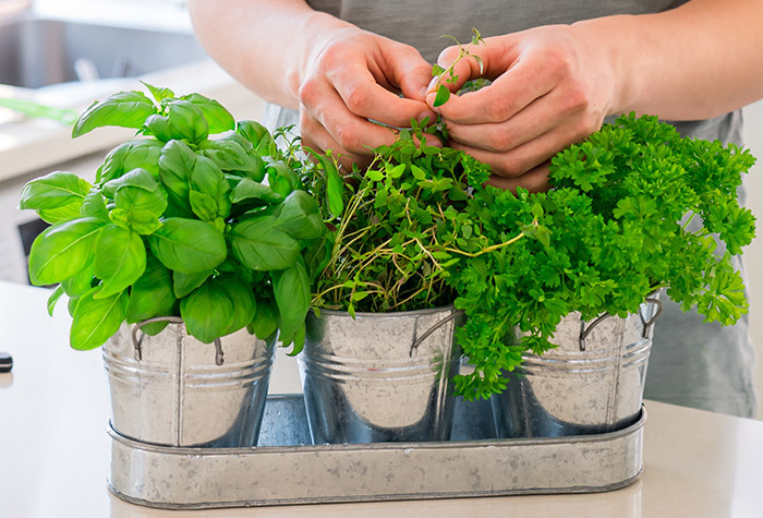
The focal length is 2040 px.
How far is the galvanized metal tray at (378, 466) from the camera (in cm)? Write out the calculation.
Opposite edges: (110, 456), (642, 436)
Real span ≈ 36.5 cm
Span in the image = √((642 - 110)² + (456 - 436)²) = 532 px
Depth = focal length · real span / span in the image = 2040 · 36.5 / 532 = 140.0 cm
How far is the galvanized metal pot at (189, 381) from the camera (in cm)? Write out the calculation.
Opposite edges: (103, 361), (274, 361)
Real span ≈ 11.6 cm
Span in the image = 274 - 103 = 171 px
Depth = focal length · real span / span in the image = 2040 · 11.6 / 171 = 138.4 cm
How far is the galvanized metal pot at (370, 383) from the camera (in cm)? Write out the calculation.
Opposite edges: (298, 367), (458, 367)
Real span ≈ 11.0 cm
Span in the image = 458 - 298 = 160 px
Depth = focal length · real span / span in the image = 2040 · 11.0 / 160 = 140.2 cm
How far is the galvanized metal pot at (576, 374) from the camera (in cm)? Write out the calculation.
Opposite edges: (498, 436), (659, 293)
Real span ≈ 15.1 cm
Span in the image = √((659 - 498)² + (436 - 293)²) = 215 px
Depth = focal length · real span / span in the image = 2040 · 15.1 / 215 = 143.3 cm
